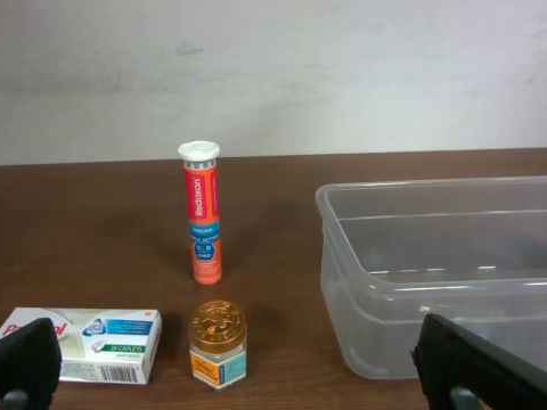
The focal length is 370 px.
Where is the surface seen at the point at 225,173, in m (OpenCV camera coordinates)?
(-0.076, -0.048, 0.568)

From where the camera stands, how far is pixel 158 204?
1.582 ft

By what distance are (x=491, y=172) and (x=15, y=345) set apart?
0.654 metres

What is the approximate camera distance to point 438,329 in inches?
3.53

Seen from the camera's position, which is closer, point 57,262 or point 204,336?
point 204,336

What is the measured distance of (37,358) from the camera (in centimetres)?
8.0

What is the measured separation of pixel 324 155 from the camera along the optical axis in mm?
640

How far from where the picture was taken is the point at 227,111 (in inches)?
23.06

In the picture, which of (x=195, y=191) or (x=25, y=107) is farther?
(x=25, y=107)

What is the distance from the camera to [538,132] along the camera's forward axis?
675 mm

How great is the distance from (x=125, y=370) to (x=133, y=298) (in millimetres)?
93

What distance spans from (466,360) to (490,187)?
30.1 cm

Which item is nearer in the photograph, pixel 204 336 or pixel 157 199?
pixel 204 336

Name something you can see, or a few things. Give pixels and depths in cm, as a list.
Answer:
- flat white Panadol box (87,344): 25.1 cm
- small jar (219,341): 23.8 cm
- orange tube (202,216): 31.3 cm

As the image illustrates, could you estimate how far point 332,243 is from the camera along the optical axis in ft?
0.880

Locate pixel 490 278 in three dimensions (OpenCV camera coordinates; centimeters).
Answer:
(20.9, 7.1, 37.5)

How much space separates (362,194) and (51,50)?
1.596ft

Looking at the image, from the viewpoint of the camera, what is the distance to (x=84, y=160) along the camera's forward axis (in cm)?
59.1
